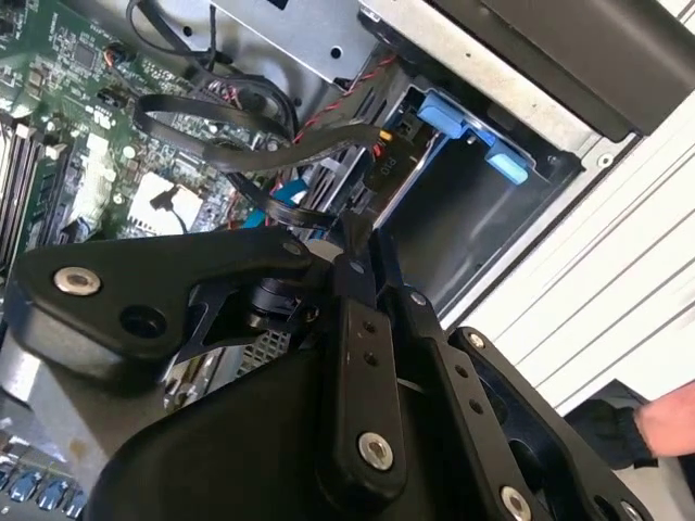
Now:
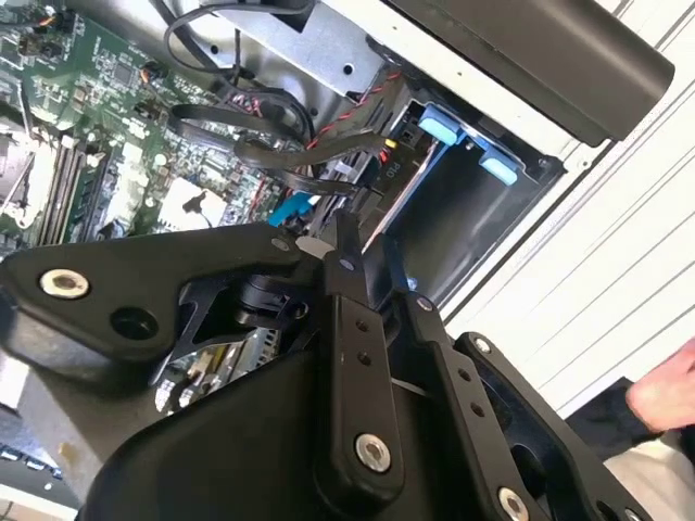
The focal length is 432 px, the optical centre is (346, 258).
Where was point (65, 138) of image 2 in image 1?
[20, 127]
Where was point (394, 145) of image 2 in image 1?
[390, 138]
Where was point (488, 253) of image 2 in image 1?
[492, 259]
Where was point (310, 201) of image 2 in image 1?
[294, 199]
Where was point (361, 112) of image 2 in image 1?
[349, 102]
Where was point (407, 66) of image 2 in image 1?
[406, 47]
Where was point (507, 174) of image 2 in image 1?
[516, 171]
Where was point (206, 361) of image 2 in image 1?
[182, 369]
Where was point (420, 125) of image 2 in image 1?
[420, 115]
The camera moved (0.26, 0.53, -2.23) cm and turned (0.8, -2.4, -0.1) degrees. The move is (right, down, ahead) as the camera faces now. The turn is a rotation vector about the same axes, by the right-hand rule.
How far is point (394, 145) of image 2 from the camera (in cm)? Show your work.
Same point in image 1: (390, 138)
Lens distortion: small
Without the rotation = (390, 138) rotated by (-0.8, 2.4, 0.1) degrees = (408, 144)
Parallax in x = 408 - 394 = 14 px
Pixels from centre = 408 - 346 = 62 px
Depth = (focal length * move right - pixels from centre * move ahead) / parallax = (432 * 0.26 - 62 * (-2.23)) / 14 = (112.32 - (-138.26)) / 14 = 250.58 / 14 = 17.9 cm
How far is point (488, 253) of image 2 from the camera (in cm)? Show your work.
Same point in image 1: (492, 259)
Lens distortion: small
Without the rotation = (492, 259) rotated by (-0.8, 2.4, 0.1) degrees = (512, 265)
Parallax in x = 512 - 488 = 24 px
Pixels from centre = 512 - 346 = 166 px
Depth = (focal length * move right - pixels from centre * move ahead) / parallax = (432 * 0.26 - 166 * (-2.23)) / 24 = (112.32 - (-370.18)) / 24 = 482.5 / 24 = 20.1 cm
